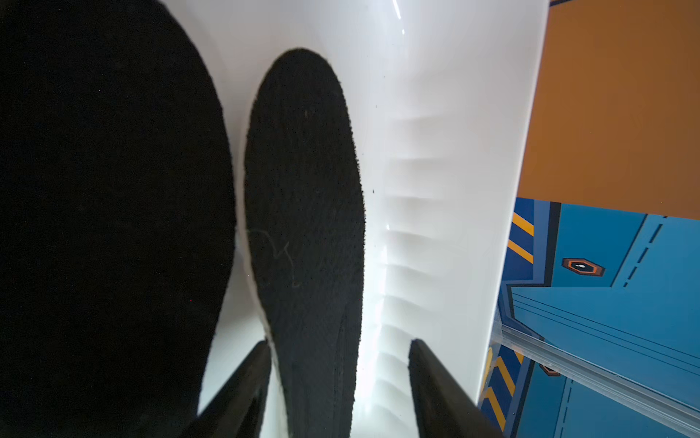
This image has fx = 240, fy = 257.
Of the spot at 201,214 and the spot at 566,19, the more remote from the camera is the spot at 566,19.
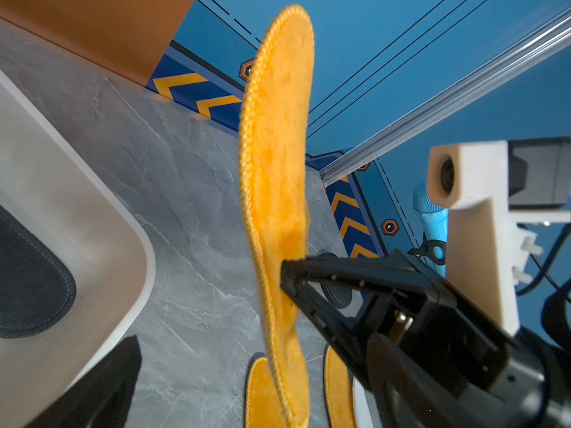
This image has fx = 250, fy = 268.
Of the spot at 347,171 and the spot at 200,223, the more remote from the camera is the spot at 347,171.
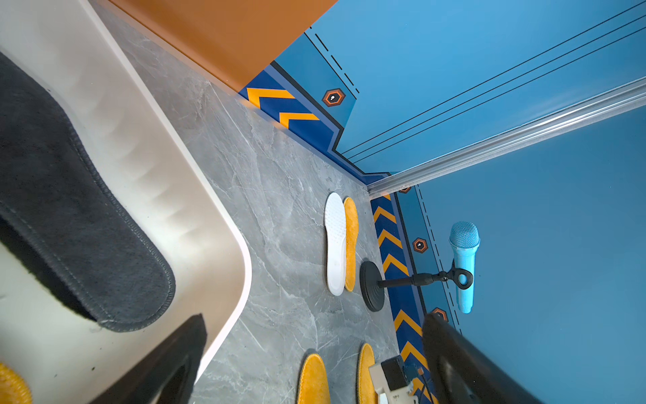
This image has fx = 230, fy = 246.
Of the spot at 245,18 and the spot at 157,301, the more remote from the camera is the spot at 245,18.
